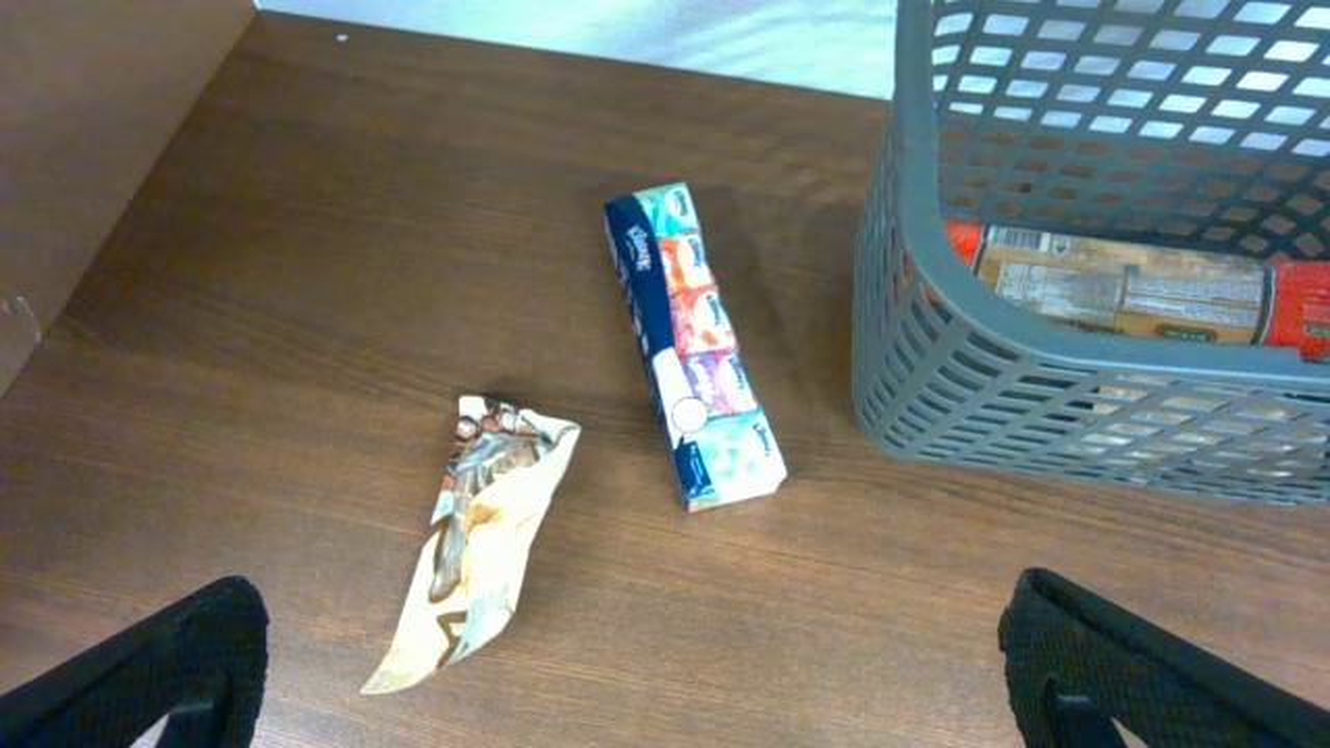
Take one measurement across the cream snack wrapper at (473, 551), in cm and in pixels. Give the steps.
Real span ≈ 18.4 cm
Endpoints: (433, 672), (521, 411)
Span in pixels = sqrt((521 - 433)^2 + (672 - 411)^2) = 275 px
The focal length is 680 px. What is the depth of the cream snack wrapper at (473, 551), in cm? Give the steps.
Distance = focal length * real span / span in pixels = 680 * 18.4 / 275 = 45.5 cm
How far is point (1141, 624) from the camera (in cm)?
7.6
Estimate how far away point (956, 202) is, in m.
0.575
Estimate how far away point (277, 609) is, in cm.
8.1
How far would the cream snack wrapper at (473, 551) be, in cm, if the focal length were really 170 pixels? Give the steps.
Distance = focal length * real span / span in pixels = 170 * 18.4 / 275 = 11.4 cm
